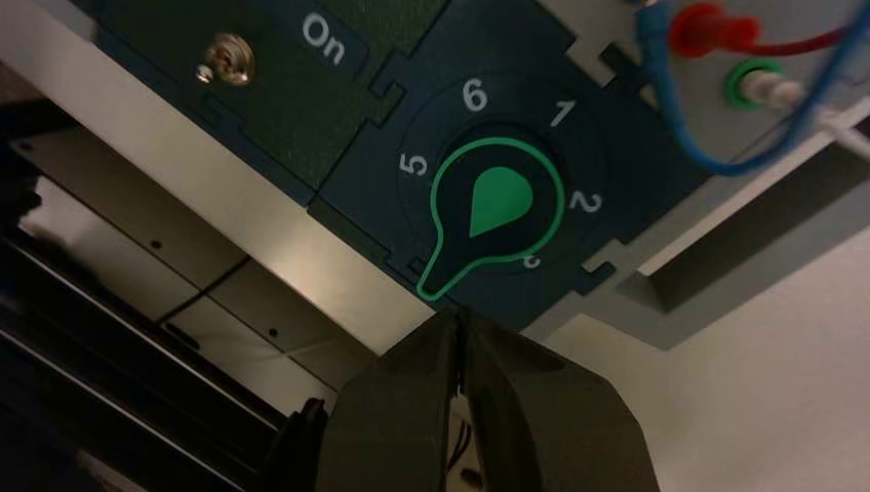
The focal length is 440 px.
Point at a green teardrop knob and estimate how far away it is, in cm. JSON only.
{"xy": [500, 209], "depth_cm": 13.7}
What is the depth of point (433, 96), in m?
0.15
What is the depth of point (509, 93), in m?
0.14
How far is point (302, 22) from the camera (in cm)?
14.4
